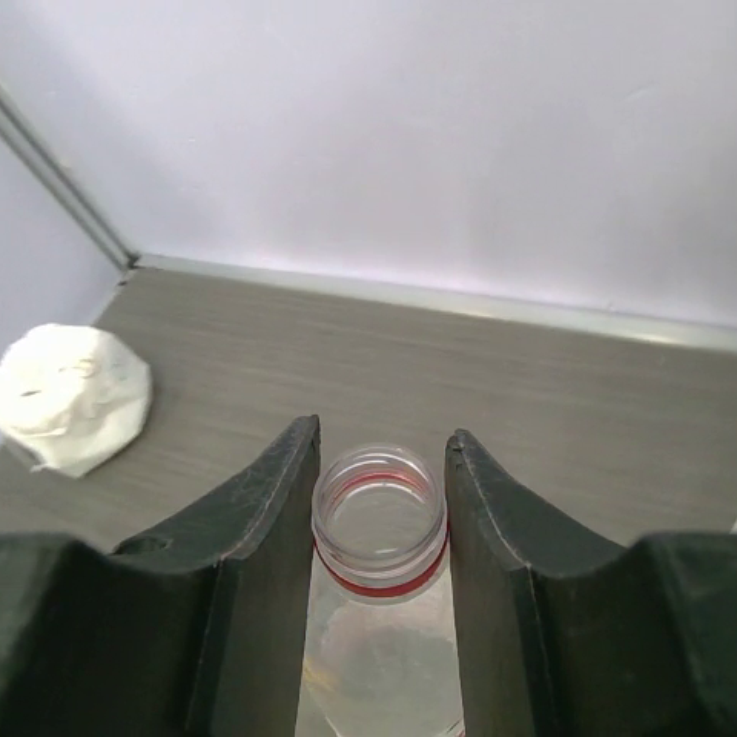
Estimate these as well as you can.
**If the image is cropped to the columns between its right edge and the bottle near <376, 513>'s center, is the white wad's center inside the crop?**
No.

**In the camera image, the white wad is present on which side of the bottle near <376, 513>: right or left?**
Left.

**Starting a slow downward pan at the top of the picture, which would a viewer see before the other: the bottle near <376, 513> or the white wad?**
The white wad.

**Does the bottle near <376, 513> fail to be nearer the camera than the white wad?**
No.

